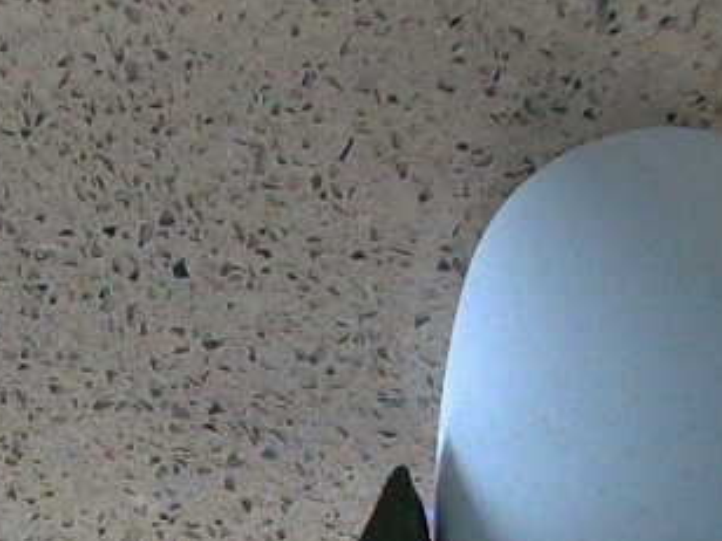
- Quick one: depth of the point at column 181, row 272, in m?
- Approximately 0.159 m.
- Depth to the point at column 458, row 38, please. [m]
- Looks like 0.154 m.
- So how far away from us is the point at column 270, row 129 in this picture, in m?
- The camera is 0.156 m from the point at column 270, row 129.
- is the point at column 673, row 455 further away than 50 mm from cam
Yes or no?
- yes
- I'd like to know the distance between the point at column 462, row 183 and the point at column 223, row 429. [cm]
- Somewhere around 5.9 cm.
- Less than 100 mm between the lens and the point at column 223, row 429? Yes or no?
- no
